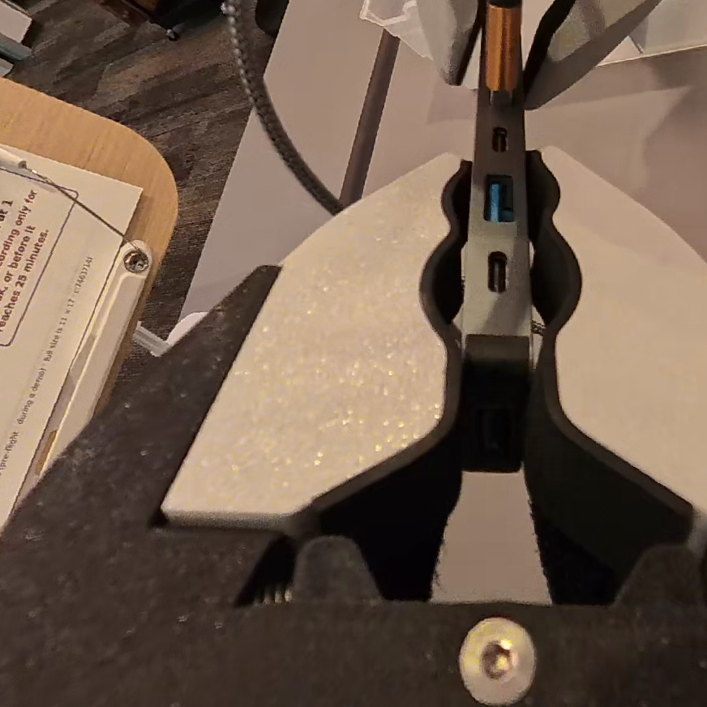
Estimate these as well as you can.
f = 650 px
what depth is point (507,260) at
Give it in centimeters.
9.6cm

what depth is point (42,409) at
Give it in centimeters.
36.8cm

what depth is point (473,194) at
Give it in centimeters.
10.5cm

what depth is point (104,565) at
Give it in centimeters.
7.1cm

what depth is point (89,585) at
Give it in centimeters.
7.0cm

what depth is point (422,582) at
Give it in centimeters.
36.5cm

